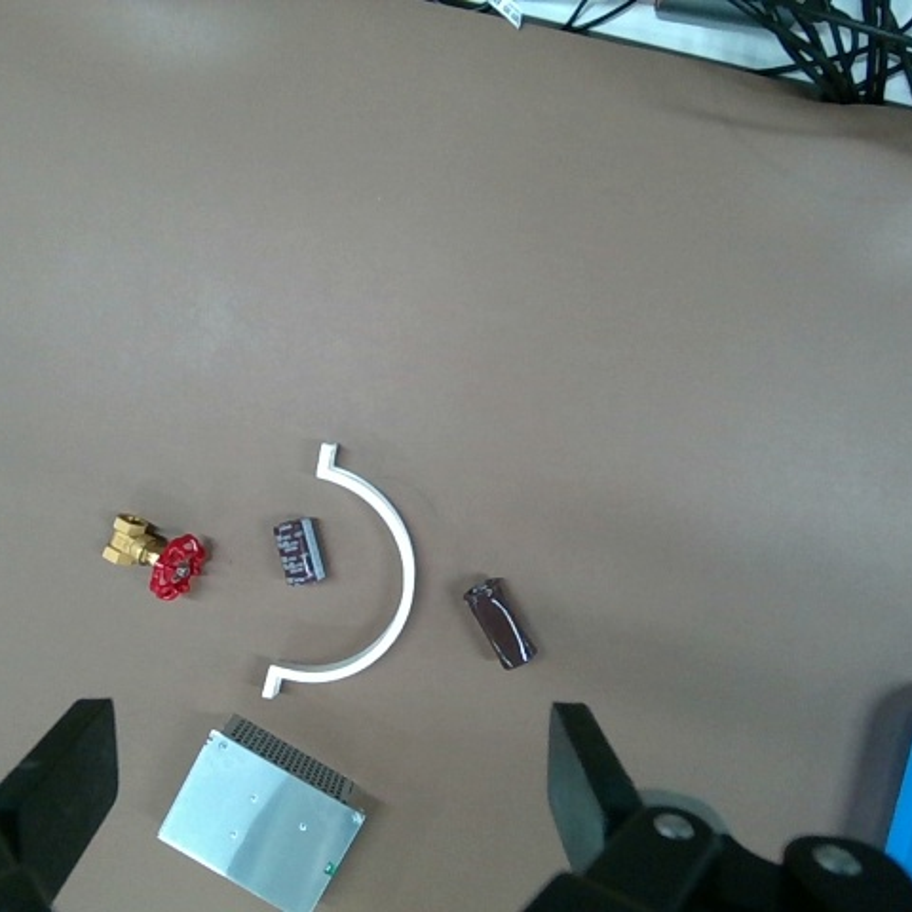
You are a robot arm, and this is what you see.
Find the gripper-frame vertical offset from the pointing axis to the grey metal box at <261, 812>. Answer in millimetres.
Down by 227 millimetres

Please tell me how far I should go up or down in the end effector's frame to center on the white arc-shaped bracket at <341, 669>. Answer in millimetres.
Down by 123 millimetres

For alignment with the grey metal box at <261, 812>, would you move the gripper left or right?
Left

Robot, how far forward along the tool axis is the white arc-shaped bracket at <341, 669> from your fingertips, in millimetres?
About 372 millimetres

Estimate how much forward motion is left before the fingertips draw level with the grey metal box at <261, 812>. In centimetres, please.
About 35.8 centimetres

